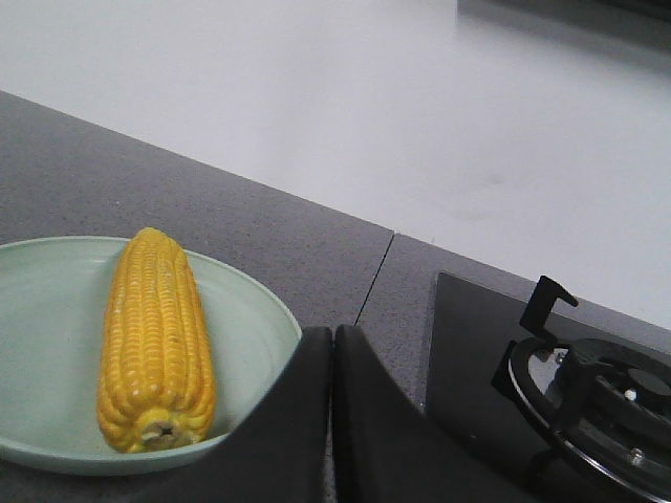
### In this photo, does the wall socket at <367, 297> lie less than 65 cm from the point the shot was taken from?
No wall socket in view, so I can't say.

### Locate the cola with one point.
I can't see the cola here.

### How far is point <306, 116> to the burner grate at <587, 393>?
About 45 cm.

